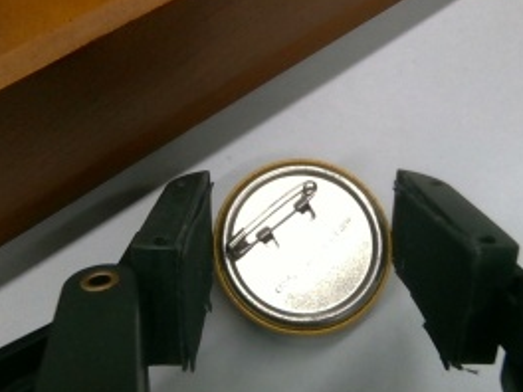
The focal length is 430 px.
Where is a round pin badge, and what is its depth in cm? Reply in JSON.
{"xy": [302, 246], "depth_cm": 9.3}
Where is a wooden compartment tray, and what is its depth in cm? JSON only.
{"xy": [36, 56], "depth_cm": 7.9}
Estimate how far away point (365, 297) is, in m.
0.090
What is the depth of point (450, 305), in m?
0.074
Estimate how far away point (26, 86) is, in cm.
7.9
